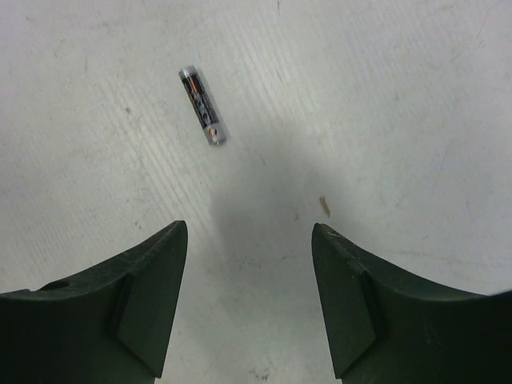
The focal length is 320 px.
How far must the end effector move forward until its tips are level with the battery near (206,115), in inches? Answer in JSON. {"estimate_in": 2.4}
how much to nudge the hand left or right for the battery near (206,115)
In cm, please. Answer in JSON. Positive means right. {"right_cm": -2.3}
